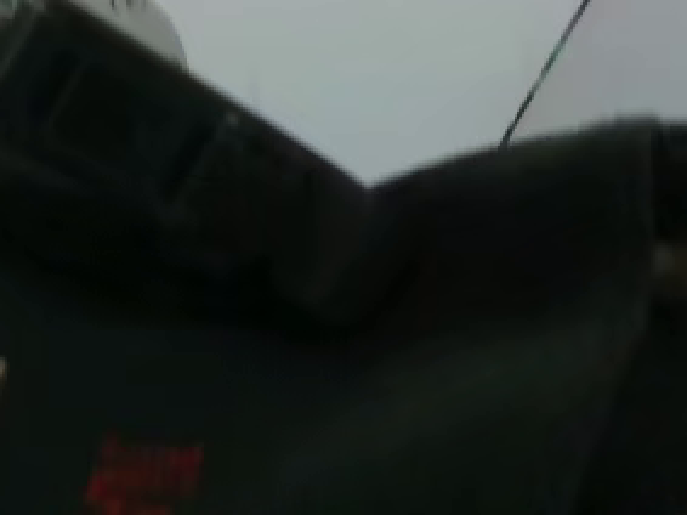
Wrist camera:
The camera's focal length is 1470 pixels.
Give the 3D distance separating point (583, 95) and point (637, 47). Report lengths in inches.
1.8
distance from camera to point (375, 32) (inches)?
37.4
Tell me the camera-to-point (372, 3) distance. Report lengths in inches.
37.3
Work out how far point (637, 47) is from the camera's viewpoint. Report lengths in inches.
38.1
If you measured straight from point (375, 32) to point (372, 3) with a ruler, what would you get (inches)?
0.7
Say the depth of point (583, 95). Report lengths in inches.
38.5
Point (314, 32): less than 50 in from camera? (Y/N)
Y.
